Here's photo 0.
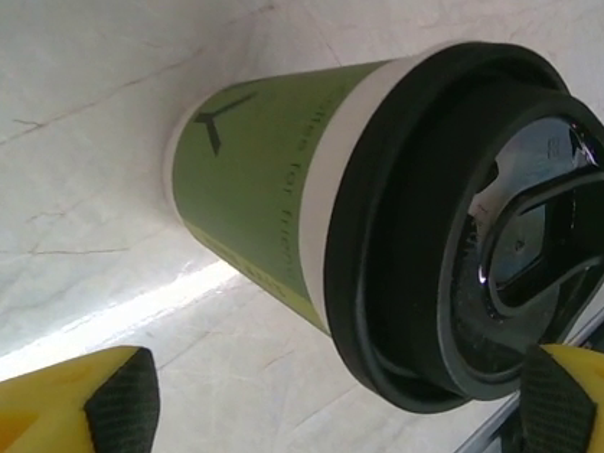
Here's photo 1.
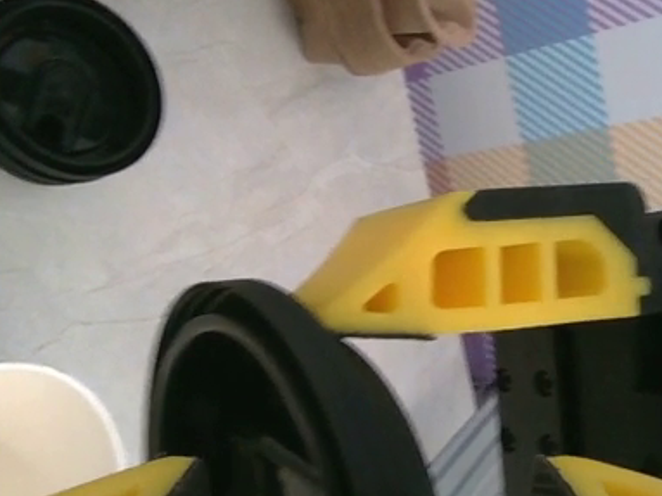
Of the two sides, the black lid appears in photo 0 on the right.
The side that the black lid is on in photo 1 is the left.
